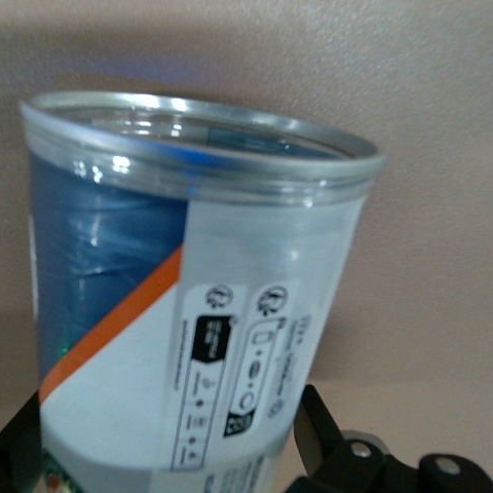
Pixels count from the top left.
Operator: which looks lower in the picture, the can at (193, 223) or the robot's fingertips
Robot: the robot's fingertips
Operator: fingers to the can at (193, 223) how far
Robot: 0.104 metres
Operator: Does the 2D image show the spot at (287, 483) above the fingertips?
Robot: no
